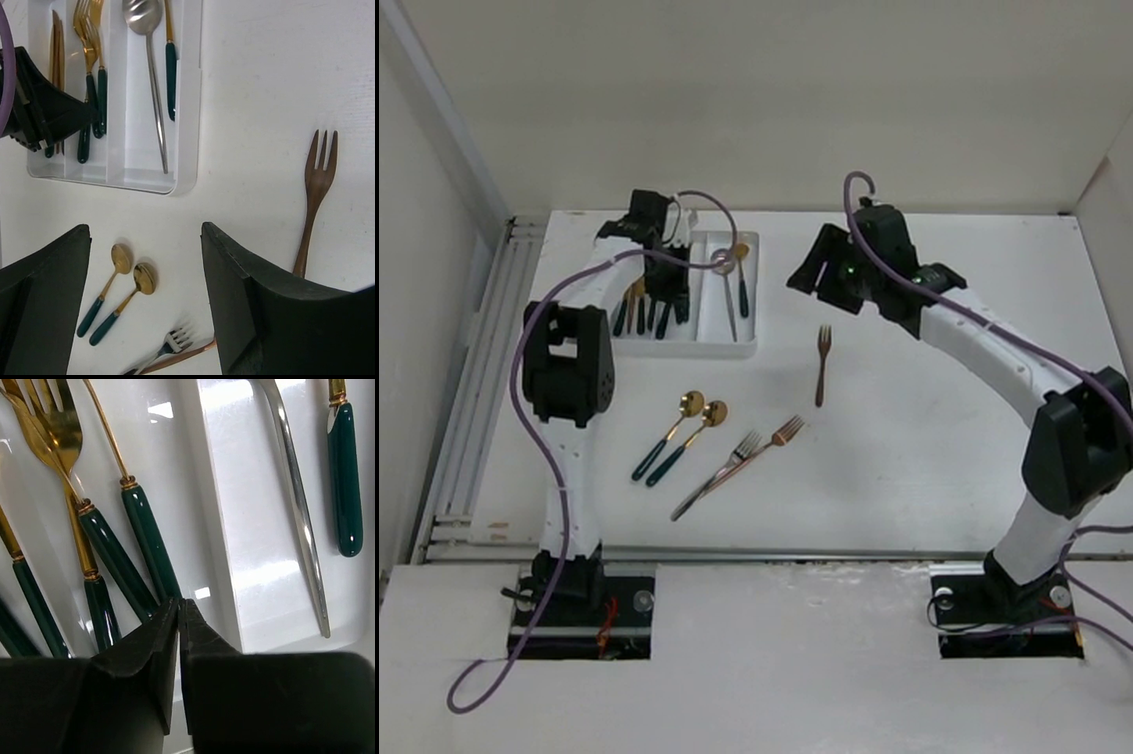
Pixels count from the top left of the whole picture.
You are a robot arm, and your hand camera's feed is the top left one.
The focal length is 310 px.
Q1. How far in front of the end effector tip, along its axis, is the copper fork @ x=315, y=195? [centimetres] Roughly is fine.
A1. Approx. 9 centimetres.

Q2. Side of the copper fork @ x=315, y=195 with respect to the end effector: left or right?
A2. Right.

